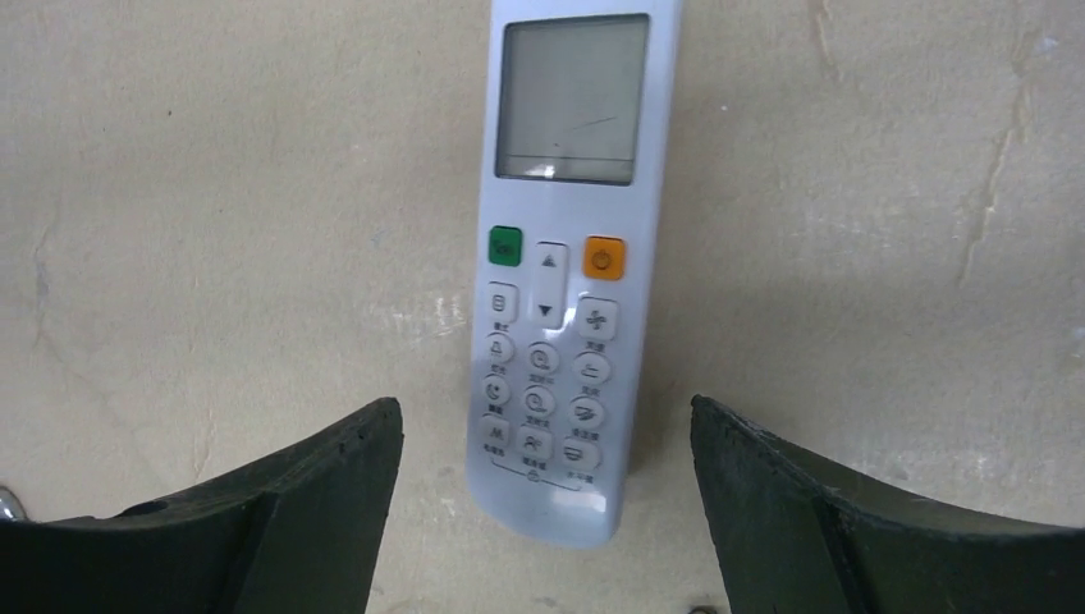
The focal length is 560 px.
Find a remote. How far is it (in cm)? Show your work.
Location: (581, 54)
Opposite edges: (477, 263), (649, 275)
Size in pixels = √((649 − 477)² + (275 − 263)²) = 172 px
True size ≈ 4.2 cm
Distance = focal length × true size ÷ size in pixels = 560 × 4.2 ÷ 172 = 13.7 cm
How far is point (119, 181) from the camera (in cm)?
19.4
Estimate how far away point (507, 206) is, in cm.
13.4
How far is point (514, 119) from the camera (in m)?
0.132
